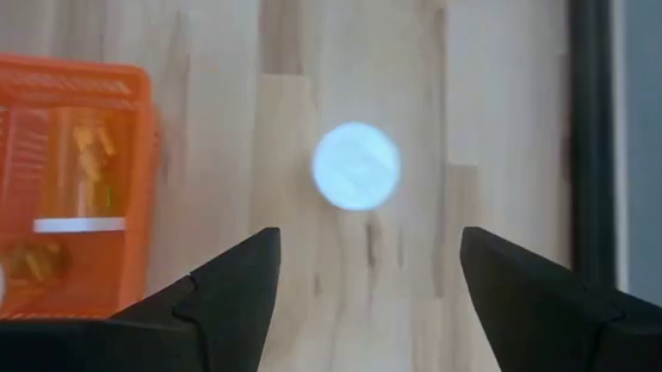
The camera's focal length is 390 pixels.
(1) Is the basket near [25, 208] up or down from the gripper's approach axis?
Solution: down
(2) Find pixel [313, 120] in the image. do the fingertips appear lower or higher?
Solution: lower
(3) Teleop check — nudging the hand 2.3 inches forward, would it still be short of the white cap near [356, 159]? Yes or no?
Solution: yes
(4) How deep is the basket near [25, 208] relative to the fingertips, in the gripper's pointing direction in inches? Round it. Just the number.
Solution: 5
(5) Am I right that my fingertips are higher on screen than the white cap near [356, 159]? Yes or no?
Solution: no
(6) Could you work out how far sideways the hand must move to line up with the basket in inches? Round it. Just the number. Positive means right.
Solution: -8
